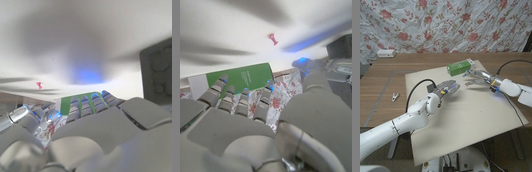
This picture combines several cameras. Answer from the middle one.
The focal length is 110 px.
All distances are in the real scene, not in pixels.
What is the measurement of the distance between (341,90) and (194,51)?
2.098 m

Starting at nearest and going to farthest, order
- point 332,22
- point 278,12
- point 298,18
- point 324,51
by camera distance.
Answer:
point 278,12 → point 298,18 → point 332,22 → point 324,51

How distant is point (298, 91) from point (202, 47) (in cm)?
102.8

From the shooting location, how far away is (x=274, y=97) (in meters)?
0.808

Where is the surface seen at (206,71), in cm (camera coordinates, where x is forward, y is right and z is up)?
(21.9, -12.9, 2.8)

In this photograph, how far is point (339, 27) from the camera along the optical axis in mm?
206

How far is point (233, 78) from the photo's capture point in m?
0.252

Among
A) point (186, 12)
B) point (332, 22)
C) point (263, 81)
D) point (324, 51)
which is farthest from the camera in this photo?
point (324, 51)

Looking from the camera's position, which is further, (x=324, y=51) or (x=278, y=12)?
(x=324, y=51)

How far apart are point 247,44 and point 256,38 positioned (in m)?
0.019

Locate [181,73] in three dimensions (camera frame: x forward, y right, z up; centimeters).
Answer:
(18.6, -15.7, 2.2)

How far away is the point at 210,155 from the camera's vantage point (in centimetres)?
4.8

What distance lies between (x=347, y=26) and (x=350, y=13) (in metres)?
0.055

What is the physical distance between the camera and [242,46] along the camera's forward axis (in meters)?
0.165

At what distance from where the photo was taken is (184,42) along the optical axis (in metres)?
0.117

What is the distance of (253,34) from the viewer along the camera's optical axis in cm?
14.4

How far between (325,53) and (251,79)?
30.2 cm

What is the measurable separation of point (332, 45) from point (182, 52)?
327 millimetres

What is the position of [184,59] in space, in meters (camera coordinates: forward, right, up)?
(0.150, -0.121, 0.036)

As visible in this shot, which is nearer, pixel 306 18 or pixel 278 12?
pixel 278 12

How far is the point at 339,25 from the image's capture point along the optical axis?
0.201 m

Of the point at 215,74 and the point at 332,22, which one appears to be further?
the point at 215,74

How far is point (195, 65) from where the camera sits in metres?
0.176
